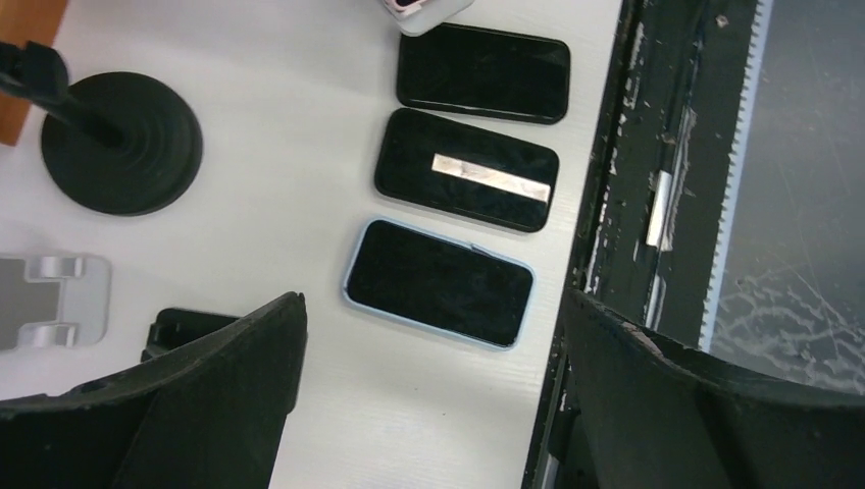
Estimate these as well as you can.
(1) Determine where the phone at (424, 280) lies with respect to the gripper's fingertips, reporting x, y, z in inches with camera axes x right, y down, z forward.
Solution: (-0.4, 0.4, 8.2)
